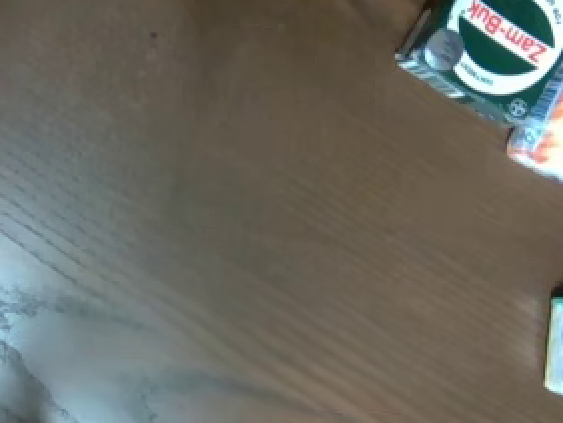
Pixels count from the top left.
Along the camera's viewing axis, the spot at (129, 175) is 0.313 m out.
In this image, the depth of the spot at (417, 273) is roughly 0.355 m.
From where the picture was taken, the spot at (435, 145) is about 0.346 m away.
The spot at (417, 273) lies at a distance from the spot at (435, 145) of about 0.066 m.
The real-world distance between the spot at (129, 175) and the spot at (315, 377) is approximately 0.146 m.
